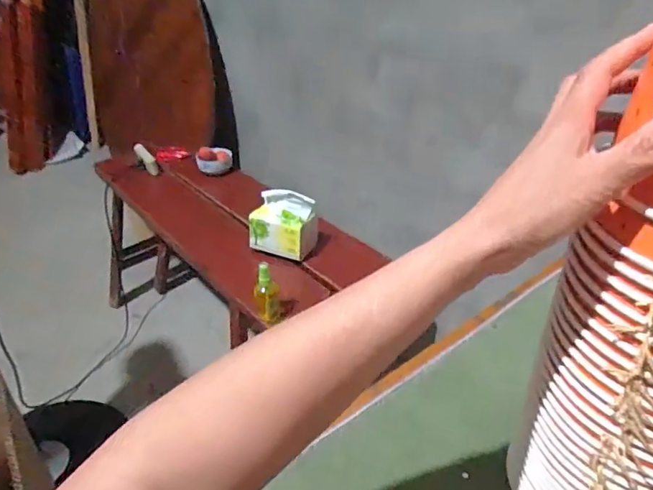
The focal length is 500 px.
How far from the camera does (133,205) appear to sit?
1520mm

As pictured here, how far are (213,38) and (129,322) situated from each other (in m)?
0.984

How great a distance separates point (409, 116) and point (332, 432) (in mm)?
792

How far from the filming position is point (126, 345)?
162.2cm

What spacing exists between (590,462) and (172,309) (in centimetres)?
161.3

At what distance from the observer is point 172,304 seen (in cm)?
177.8

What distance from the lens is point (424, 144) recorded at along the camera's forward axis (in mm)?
1085

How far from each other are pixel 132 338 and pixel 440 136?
117.9cm

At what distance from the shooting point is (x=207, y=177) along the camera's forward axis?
4.925 ft

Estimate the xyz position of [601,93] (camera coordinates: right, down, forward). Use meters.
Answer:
(0.154, -0.085, 0.281)

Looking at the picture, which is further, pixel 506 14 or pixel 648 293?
pixel 506 14

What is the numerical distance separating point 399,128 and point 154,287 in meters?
1.022

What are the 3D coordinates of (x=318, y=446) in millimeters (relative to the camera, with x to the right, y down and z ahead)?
(-8, 197, 490)

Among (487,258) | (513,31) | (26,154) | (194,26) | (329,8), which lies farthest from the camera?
(26,154)

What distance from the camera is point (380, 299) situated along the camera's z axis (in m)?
0.274

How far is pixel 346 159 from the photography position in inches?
48.05

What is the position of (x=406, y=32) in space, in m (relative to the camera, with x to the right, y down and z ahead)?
(0.169, -0.447, 1.057)

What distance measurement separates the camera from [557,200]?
0.264 metres

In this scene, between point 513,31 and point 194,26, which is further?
point 194,26

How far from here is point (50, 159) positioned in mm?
2573

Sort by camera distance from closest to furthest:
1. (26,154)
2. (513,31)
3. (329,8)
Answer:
(513,31), (329,8), (26,154)

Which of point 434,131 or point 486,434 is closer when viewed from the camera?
point 486,434

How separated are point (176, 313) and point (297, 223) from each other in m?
0.919
